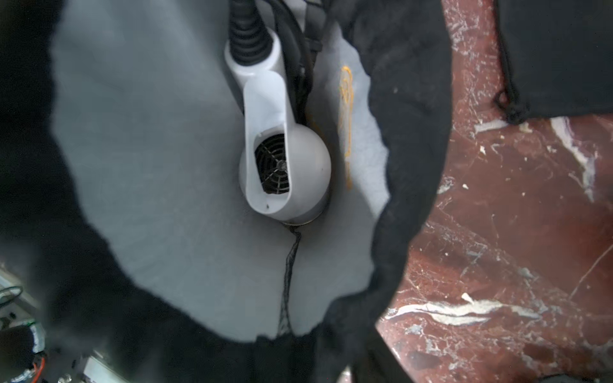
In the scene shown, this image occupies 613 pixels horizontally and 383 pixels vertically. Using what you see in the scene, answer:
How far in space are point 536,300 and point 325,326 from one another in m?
0.26

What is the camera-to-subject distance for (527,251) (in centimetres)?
20.1

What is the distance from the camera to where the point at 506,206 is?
0.21 meters

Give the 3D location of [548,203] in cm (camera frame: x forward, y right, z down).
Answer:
(20.3, 23.4, 1.4)

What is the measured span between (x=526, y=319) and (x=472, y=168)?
0.442ft

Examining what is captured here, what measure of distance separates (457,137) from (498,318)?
0.17m

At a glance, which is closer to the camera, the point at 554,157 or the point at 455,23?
the point at 554,157

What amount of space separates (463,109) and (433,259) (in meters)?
0.15

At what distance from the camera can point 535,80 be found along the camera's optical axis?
21.4cm

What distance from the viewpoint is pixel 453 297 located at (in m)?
0.21

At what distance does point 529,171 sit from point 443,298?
143mm

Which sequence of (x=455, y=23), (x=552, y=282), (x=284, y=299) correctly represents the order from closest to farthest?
(x=284, y=299)
(x=552, y=282)
(x=455, y=23)

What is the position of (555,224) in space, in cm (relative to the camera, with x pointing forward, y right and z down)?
(19.9, 23.7, 3.2)

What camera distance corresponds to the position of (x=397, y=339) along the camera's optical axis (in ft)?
0.70

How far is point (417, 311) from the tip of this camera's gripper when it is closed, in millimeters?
177

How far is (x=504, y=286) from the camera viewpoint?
0.20m

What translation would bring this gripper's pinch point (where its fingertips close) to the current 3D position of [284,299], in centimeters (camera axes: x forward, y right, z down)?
(-1.6, -0.7, -1.2)

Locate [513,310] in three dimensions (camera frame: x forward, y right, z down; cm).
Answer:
(19.6, 19.4, 10.4)

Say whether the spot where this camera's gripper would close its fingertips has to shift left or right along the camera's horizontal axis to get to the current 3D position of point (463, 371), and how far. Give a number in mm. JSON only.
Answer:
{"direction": "right", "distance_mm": 148}

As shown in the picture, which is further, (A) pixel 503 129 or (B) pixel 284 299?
(A) pixel 503 129

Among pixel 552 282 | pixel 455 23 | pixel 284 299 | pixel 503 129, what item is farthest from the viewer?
pixel 455 23

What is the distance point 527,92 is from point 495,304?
19.4 cm

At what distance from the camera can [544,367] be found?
185 millimetres

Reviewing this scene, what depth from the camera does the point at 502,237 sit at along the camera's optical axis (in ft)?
0.68

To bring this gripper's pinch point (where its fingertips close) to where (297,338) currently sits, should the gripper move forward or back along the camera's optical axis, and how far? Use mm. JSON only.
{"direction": "back", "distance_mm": 36}

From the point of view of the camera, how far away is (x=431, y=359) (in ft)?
0.67
